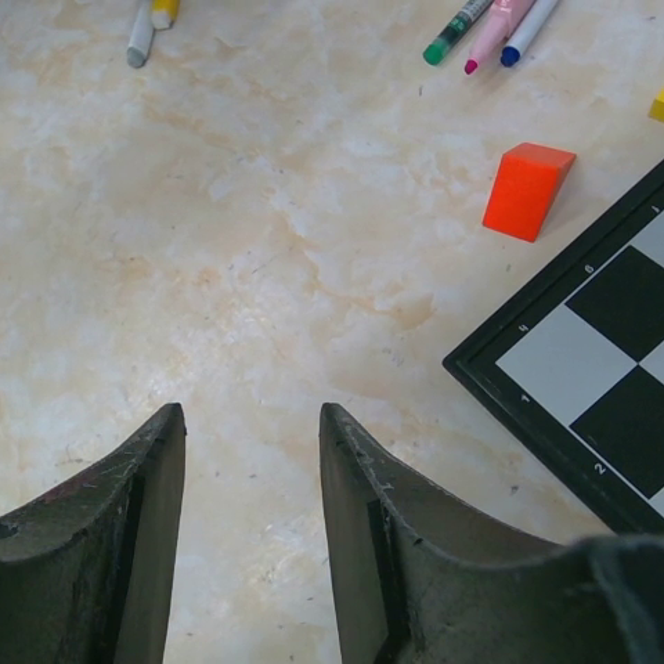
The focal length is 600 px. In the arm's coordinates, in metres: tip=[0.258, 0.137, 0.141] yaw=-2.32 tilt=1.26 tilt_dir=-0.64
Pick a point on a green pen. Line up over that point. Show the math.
Green pen: at (441, 44)
Spot straight below the gripper: (350, 485)
Gap right in the picture ≈ 0.063 m
Gap up in the picture ≈ 0.222 m
Picture right, in the arm's axes = (cos(yaw), sin(yaw)) = (cos(-2.32), sin(-2.32)) = (-0.681, -0.732)
Picture up, in the arm's axes = (-sin(yaw), cos(yaw)) = (0.732, -0.681)
Move = gap right × picture right + gap up × picture up = 0.063 × (-0.681, -0.732) + 0.222 × (0.732, -0.681) = (0.120, -0.197) m
Target = tip + move = (0.258, 0.137) + (0.120, -0.197) = (0.378, -0.060) m
Distance to move = √(0.120² + (-0.197)²) = 0.231 m
Lined up to begin with (within 0.02 m)? 0.231 ≥ 0.02, so no
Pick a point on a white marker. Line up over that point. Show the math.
White marker: at (526, 31)
Spot straight below the gripper: (350, 485)
Gap right in the picture ≈ 0.103 m
Gap up in the picture ≈ 0.216 m
Picture right, in the arm's axes = (cos(yaw), sin(yaw)) = (cos(-2.32), sin(-2.32)) = (-0.681, -0.732)
Picture up, in the arm's axes = (-sin(yaw), cos(yaw)) = (0.732, -0.681)
Move = gap right × picture right + gap up × picture up = 0.103 × (-0.681, -0.732) + 0.216 × (0.732, -0.681) = (0.088, -0.222) m
Target = tip + move = (0.258, 0.137) + (0.088, -0.222) = (0.346, -0.085) m
Distance to move = √(0.088² + (-0.222)²) = 0.239 m
Lined up to begin with (within 0.02 m)? 0.239 ≥ 0.02, so no
